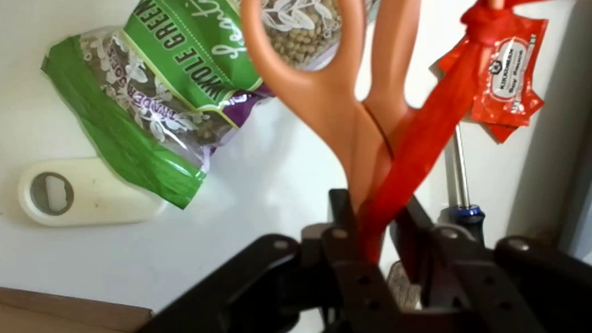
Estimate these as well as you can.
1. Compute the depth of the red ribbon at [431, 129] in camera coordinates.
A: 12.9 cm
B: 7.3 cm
A
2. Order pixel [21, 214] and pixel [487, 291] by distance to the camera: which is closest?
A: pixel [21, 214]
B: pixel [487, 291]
B
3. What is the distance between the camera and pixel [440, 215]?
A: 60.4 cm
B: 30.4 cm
B
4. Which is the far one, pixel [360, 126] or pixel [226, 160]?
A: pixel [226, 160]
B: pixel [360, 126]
A
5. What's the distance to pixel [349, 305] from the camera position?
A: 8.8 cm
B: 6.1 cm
A
